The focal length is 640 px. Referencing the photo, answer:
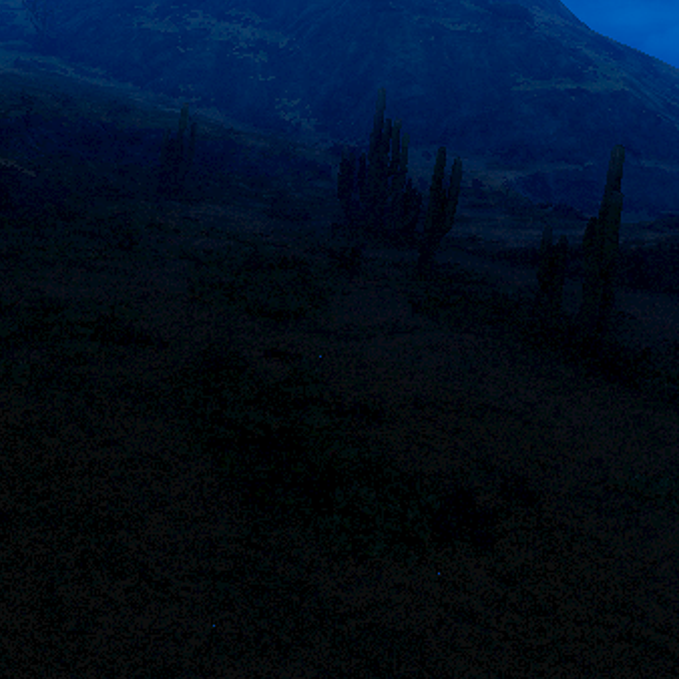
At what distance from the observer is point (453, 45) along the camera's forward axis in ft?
197

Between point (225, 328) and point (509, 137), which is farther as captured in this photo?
point (509, 137)

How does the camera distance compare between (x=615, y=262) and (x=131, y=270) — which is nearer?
(x=615, y=262)

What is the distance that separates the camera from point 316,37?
209ft

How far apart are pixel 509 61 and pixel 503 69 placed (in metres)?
1.97

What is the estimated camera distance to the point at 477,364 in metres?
11.6

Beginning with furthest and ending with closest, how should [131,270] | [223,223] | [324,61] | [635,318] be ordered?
[324,61], [223,223], [635,318], [131,270]

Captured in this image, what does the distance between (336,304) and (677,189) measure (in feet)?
141

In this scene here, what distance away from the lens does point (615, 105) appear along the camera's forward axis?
54.4 m

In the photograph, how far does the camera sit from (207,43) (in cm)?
6139

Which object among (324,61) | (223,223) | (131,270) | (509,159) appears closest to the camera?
(131,270)

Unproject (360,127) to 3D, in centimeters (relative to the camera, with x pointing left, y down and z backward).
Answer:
(-186, -1791, -5305)

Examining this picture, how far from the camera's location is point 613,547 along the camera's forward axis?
690 centimetres

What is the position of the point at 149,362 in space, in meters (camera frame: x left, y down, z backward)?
(2.83, 0.35, -9.51)

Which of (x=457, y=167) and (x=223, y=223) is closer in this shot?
(x=457, y=167)

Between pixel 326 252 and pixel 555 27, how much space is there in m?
68.7

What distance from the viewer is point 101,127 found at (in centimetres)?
3306

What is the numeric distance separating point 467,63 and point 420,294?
49465 mm

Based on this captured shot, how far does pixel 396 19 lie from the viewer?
62495mm

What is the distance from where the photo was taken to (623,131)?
171ft

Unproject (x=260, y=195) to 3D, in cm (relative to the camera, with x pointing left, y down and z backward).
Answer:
(411, -743, -3256)

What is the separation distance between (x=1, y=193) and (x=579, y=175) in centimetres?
4153

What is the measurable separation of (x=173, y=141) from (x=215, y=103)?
28843mm
